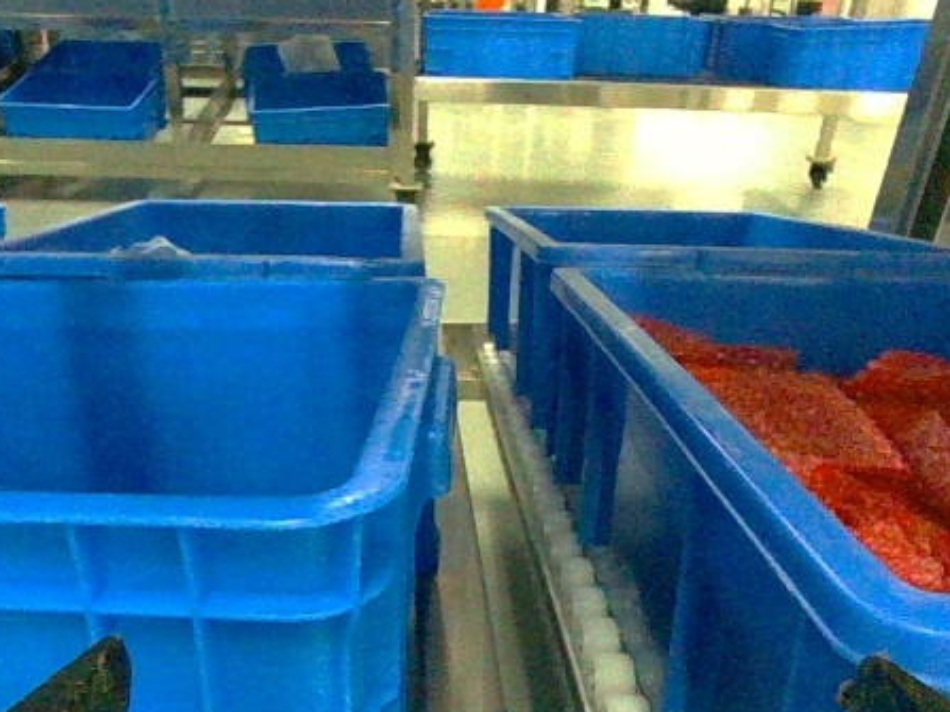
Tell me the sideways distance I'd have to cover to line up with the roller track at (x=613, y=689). 9.8 centimeters right
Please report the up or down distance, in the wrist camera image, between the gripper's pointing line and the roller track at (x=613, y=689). 24.2 centimeters down
